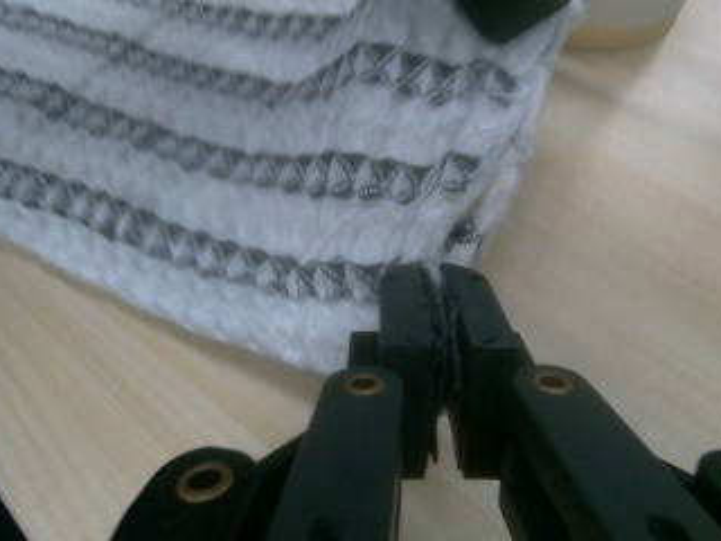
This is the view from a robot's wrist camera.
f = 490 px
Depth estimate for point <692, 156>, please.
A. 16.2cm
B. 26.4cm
A. 16.2cm
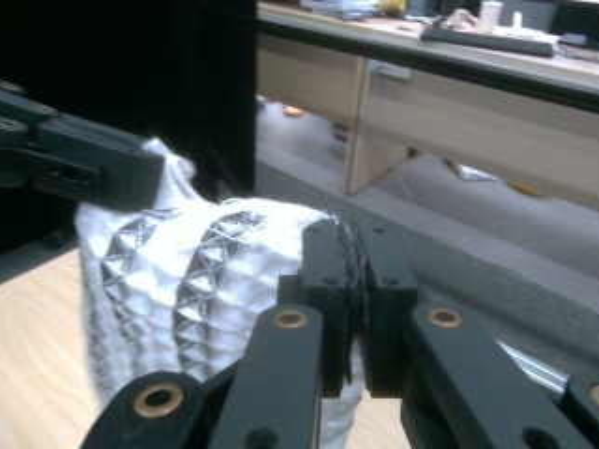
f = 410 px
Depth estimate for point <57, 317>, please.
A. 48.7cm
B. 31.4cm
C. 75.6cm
A. 48.7cm
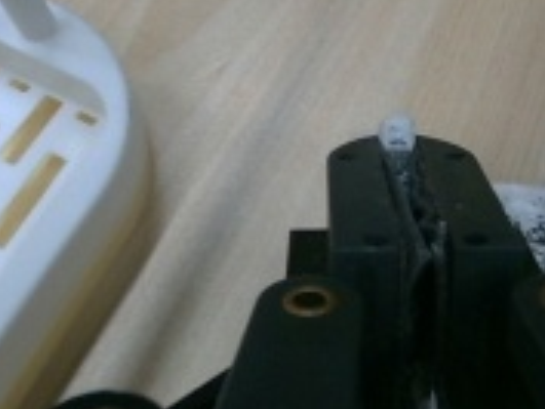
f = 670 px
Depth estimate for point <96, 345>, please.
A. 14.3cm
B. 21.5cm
A. 14.3cm
